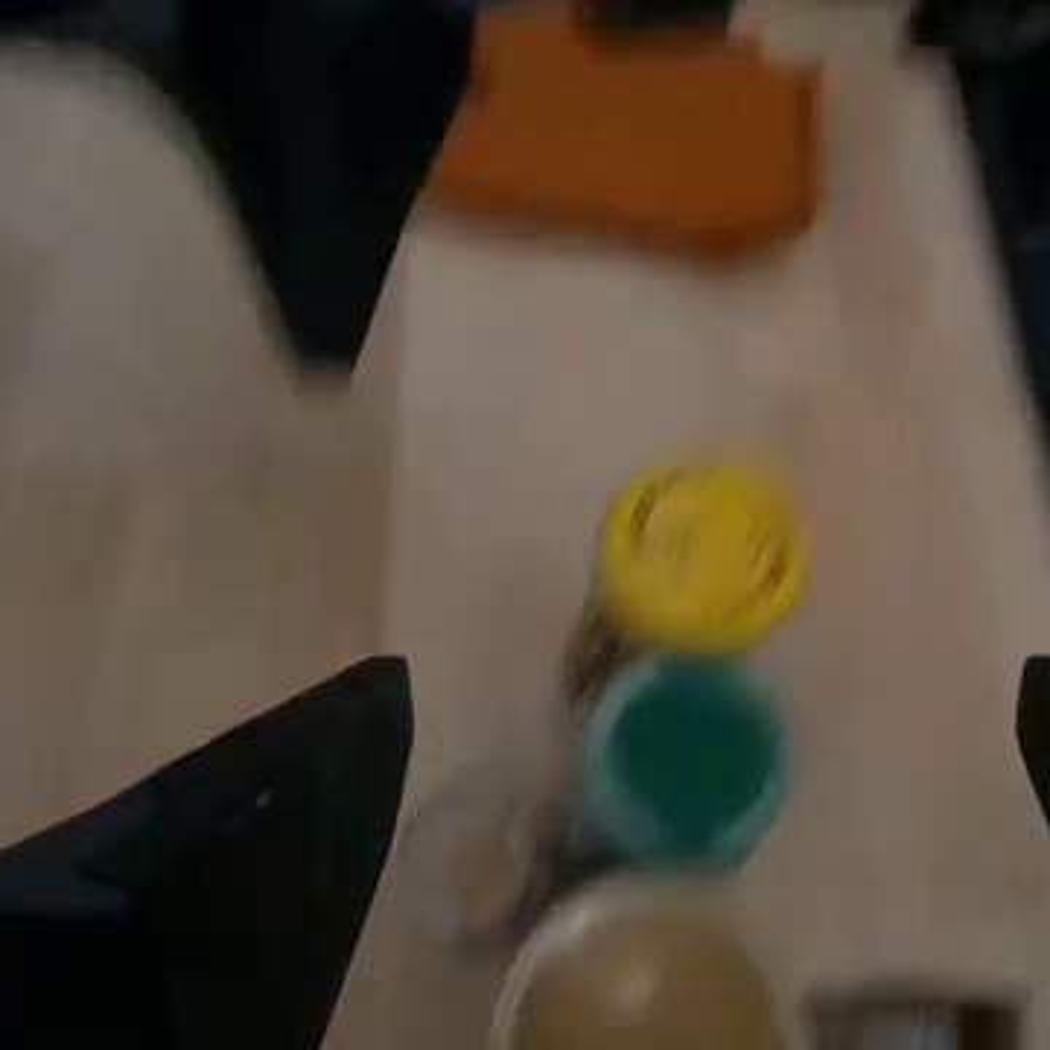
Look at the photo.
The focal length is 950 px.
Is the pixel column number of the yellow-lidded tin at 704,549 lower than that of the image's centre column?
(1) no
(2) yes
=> 1
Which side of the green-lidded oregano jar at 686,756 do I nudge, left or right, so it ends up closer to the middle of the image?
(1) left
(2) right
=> 2
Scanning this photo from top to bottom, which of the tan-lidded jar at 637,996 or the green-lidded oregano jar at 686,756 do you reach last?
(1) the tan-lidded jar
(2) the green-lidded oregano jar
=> 1
